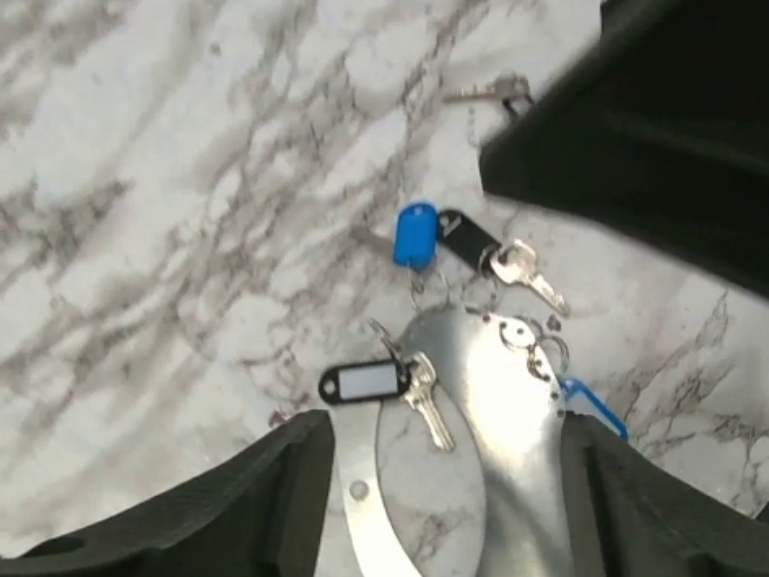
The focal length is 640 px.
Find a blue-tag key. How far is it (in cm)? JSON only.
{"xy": [415, 234], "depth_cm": 34.5}
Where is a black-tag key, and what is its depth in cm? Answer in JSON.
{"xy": [364, 384], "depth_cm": 32.9}
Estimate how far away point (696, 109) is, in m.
0.109
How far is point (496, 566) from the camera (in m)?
0.304
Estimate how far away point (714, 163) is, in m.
0.113
